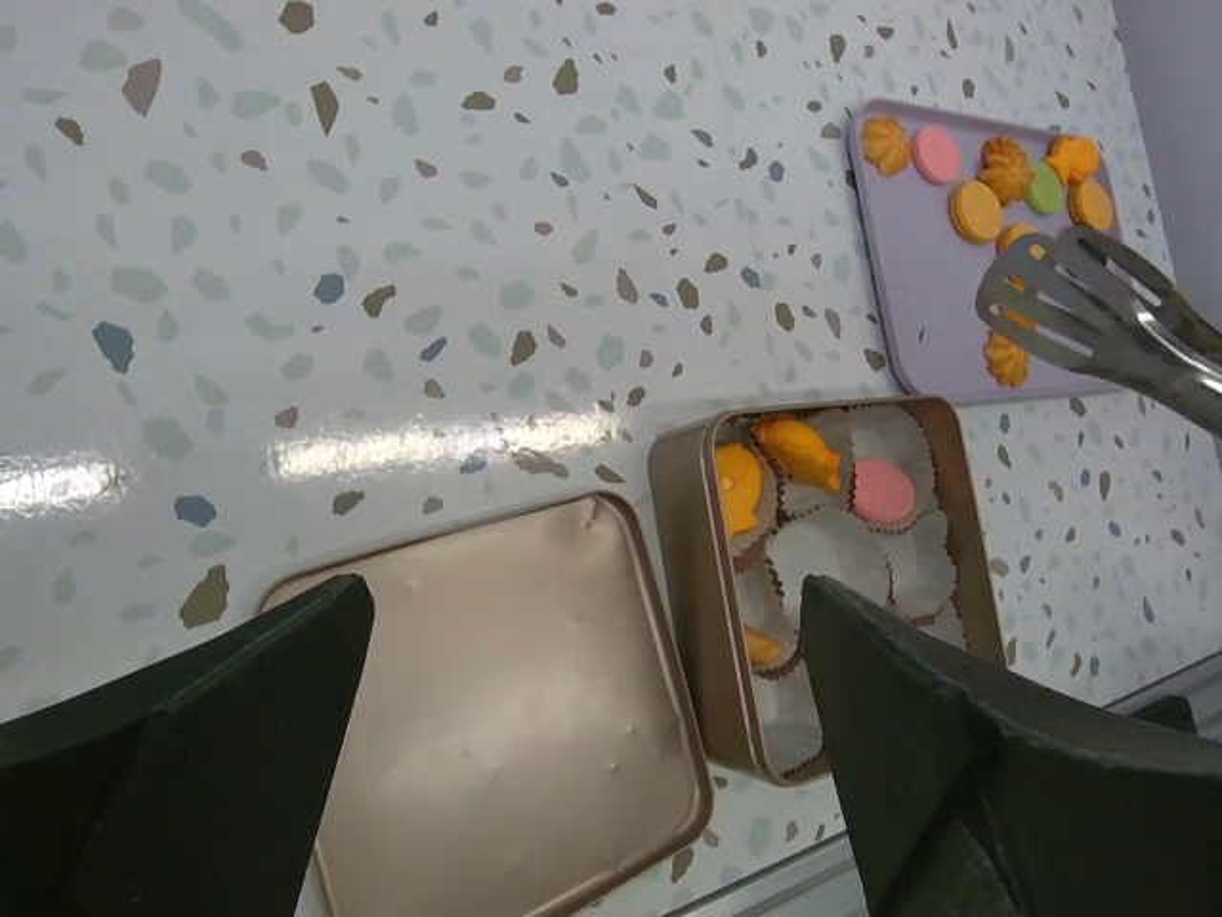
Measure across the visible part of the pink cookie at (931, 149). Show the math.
Real size ≈ 4.2 cm
Endpoints: (922, 131), (948, 182)
Size in the image = √((948 - 922)² + (182 - 131)²) = 57 px
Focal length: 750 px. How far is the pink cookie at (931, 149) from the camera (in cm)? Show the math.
Depth = focal length × real size / size in the image = 750 × 4.2 / 57 = 55.3 cm
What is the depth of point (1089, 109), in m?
0.67
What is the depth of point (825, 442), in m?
0.41
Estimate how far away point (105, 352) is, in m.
0.30
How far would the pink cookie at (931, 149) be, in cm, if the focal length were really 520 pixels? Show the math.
Depth = focal length × real size / size in the image = 520 × 4.2 / 57 = 38.3 cm
